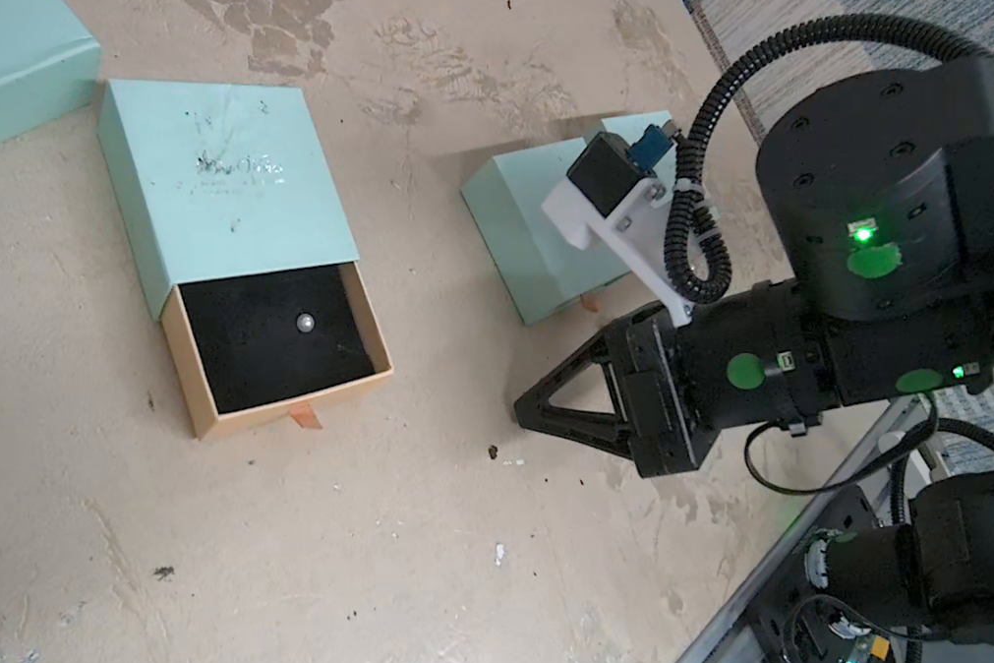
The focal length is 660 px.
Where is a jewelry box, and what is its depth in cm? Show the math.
Pixel: (233, 181)
Opposite edges: (196, 83), (292, 414)
Size in the image = sqrt((292 - 196)^2 + (414 - 83)^2) = 345 px
Physical size: about 13.9 cm
Depth = focal length * physical size / size in the image = 660 * 13.9 / 345 = 26.6 cm
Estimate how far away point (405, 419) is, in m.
0.33
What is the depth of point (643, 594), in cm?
38.7
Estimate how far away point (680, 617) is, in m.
0.40
